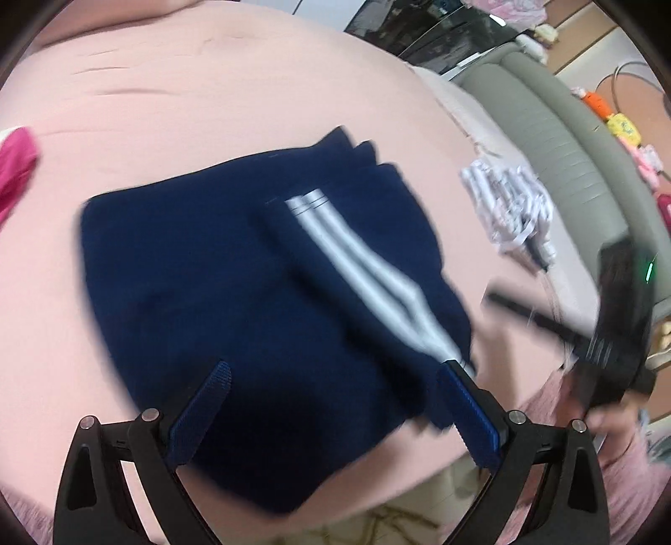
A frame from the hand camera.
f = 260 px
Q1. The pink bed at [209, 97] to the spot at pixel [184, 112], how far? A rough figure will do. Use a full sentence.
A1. From the pink bed at [209, 97] to the spot at pixel [184, 112] it is 4 cm.

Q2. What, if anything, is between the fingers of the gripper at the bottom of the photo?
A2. The gripper's open fingers are around the lower part of the navy fabric, but they don't appear to be clamped on it.

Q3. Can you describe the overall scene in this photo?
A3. A dark navy piece of fabric with white stripes lies on a pale pink surface that looks like a bed. A bundled white patterned cloth sits nearby, with a grey-green padded edge and assorted small items beyond it. Gripper fingers reach in from the bottom, and another black gripper-like device is at the right, with a hand by it.

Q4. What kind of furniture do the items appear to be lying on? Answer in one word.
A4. Bed

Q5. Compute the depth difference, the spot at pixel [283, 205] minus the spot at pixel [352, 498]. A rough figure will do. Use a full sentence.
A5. From the viewpoint, the spot at pixel [283, 205] is farther than the spot at pixel [352, 498] by approximately 6 cm.

